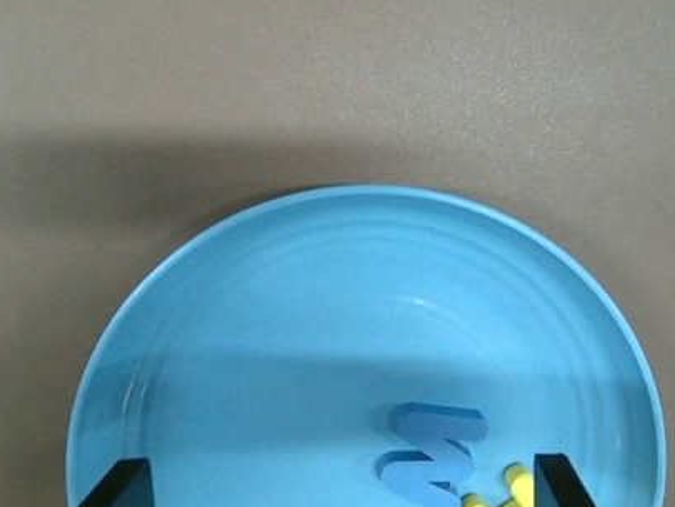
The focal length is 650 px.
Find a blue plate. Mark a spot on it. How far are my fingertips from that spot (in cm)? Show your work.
Where the fingertips would meet: at (343, 464), depth ≈ 16.4 cm
Blue plate: at (252, 369), depth ≈ 22.1 cm
Forward = object depth - fingertip depth = 22.1 - 16.4 = 5.7 cm
Right of the fingertips ≈ -3.5 cm
Down from the fingertips ≈ -1.2 cm
Distance = √(forward² + right² + down²) = √(5.7² + (-3.5)² + (-1.2)²) = 6.8 cm
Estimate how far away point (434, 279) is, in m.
0.219
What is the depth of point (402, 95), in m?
0.220
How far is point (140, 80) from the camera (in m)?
0.215
